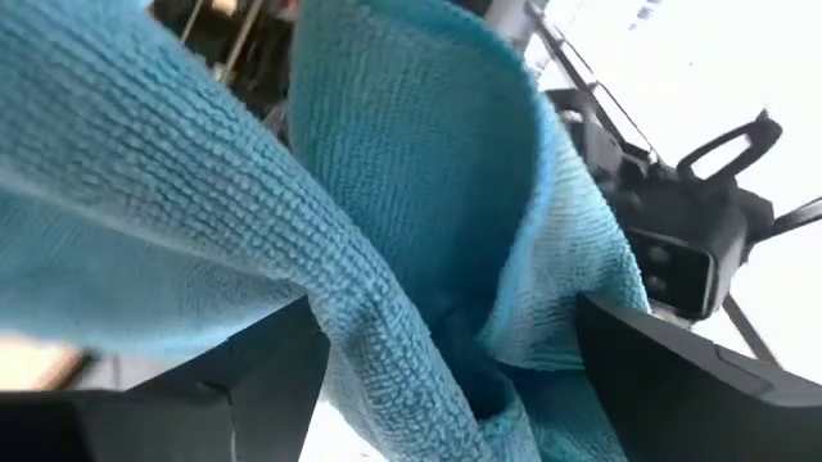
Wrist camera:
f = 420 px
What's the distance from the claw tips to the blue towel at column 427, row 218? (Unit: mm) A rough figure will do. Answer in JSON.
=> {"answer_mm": 24}
